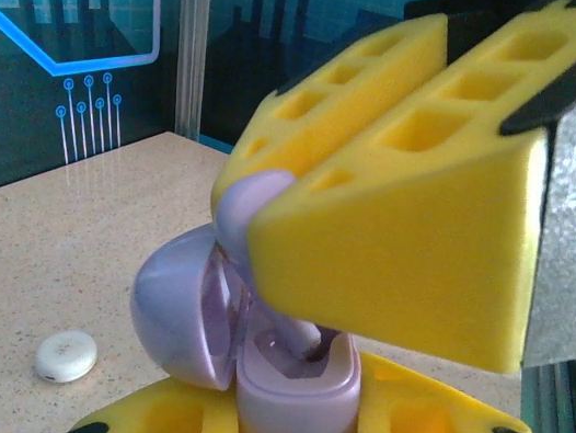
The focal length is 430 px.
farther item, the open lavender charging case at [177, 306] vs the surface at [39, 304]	The surface at [39, 304]
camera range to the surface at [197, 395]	70 millimeters
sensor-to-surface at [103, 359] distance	388 millimeters
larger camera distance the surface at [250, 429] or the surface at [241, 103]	The surface at [241, 103]
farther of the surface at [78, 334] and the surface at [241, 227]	The surface at [78, 334]
